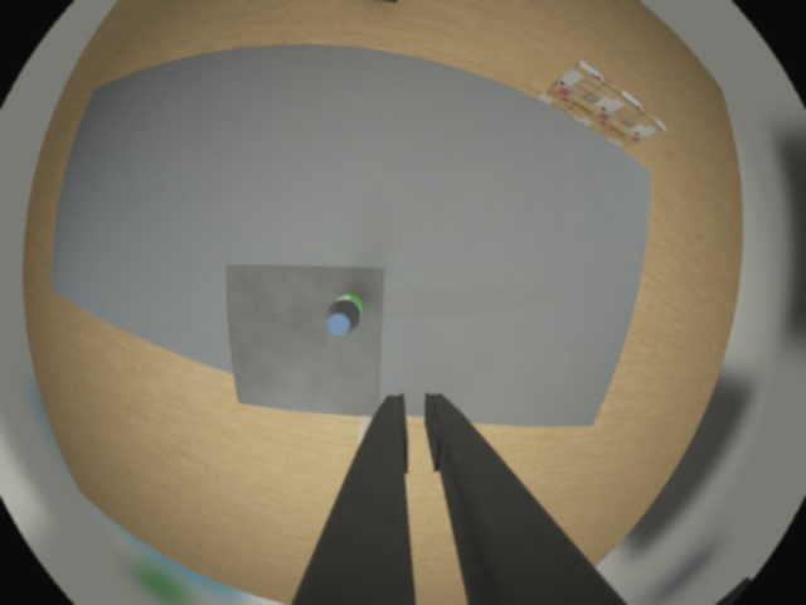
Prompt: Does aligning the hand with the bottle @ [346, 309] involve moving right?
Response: no

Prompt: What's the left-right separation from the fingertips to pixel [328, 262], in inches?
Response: Best guess: 5.2 inches left.

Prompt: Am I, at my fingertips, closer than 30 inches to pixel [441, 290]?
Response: yes

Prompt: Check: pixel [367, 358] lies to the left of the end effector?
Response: yes

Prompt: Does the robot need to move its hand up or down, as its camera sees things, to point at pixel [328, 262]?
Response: Move the hand up.

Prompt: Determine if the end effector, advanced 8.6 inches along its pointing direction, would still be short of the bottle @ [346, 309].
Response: yes

